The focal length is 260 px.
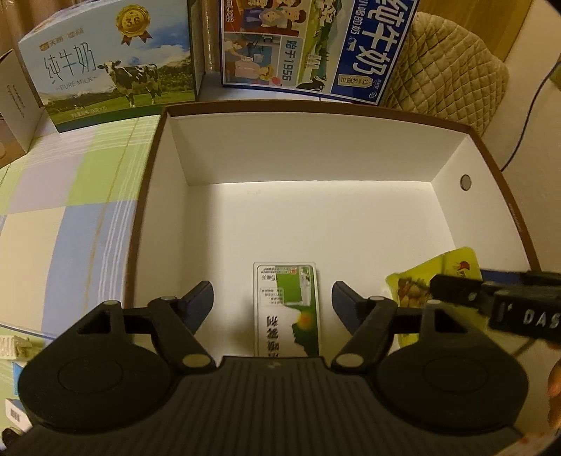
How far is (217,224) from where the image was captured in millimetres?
276

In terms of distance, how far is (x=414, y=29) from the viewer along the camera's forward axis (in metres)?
0.304

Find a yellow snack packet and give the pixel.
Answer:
(416, 285)

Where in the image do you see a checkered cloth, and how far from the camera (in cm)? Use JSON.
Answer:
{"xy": [70, 196], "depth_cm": 27.5}

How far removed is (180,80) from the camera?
312mm

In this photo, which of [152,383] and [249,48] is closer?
[152,383]

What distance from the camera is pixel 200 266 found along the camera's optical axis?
0.827ft

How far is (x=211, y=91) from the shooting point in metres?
0.394

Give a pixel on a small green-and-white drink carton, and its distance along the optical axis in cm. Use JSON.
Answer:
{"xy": [286, 309], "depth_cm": 20.9}

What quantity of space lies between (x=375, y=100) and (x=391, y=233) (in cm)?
25.5

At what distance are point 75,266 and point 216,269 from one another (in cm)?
17.2

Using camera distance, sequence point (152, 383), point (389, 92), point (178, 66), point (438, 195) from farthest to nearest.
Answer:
point (389, 92)
point (438, 195)
point (178, 66)
point (152, 383)

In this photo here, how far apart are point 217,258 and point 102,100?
30.8cm

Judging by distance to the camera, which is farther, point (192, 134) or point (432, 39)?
point (432, 39)

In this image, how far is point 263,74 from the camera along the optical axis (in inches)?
14.81

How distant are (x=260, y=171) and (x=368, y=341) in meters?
0.243

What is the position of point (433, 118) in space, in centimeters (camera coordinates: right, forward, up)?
(17.3, 23.0, 11.4)

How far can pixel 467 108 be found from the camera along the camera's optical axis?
1.513 feet

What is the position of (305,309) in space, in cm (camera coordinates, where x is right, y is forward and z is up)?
(2.6, 21.0, -7.2)

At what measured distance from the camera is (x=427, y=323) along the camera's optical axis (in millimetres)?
72
